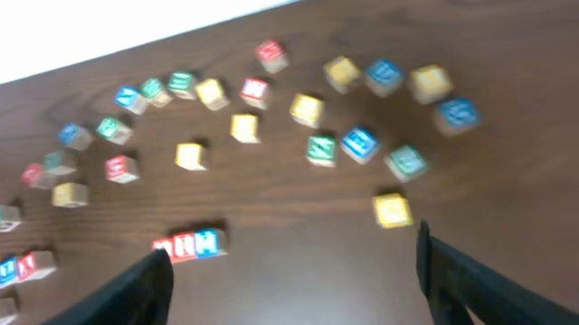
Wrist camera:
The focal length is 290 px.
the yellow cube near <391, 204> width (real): 1.5 inches
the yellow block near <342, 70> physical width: 1.3 inches
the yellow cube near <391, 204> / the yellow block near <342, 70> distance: 7.3 inches
